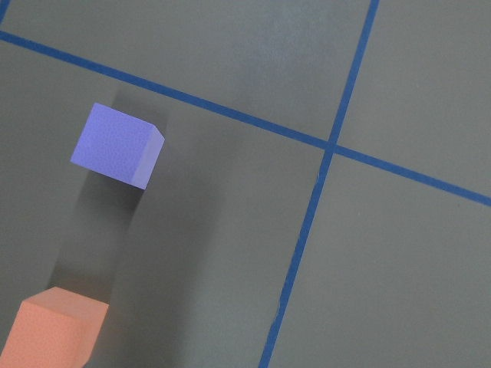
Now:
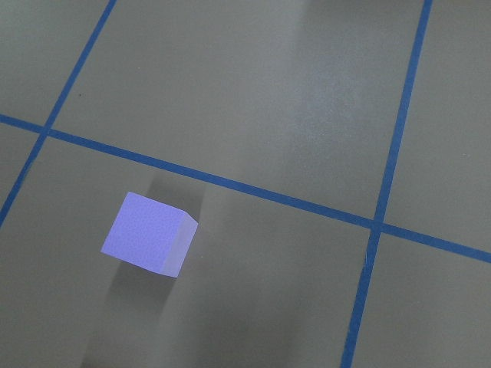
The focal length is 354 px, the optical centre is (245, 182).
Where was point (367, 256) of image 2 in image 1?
[320, 173]
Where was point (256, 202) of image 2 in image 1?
[221, 120]
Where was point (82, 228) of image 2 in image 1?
[44, 139]
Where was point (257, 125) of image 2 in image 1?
[224, 41]
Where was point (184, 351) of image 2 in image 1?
[153, 253]
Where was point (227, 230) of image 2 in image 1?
[193, 146]
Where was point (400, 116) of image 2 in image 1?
[361, 43]
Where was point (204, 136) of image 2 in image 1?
[169, 50]
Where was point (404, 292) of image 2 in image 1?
[348, 204]
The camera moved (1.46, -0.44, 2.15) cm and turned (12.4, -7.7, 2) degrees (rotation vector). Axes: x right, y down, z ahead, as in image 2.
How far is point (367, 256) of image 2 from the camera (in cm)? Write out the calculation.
Match in image 1: (320, 173)
Lens distortion: small
Without the rotation = (320, 173) rotated by (-12.4, 7.7, -2) degrees = (374, 248)
Shift in y = 248 - 256 = -8 px, too small to triangulate
Estimated depth ~ 36.4 cm
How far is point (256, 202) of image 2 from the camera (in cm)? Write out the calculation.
Match in image 1: (221, 120)
Lens distortion: small
Without the rotation = (221, 120) rotated by (-12.4, 7.7, -2) degrees = (268, 197)
Shift in x = 268 - 256 = 12 px
Pixels from centre = 268 - 245 = 23 px
Depth = (focal length * move right - pixels from centre * move ahead) / shift = (354 * 1.46 - 23 * 2.15) / 12 = (516.84 - 49.45) / 12 = 467.39 / 12 = 38.9 cm
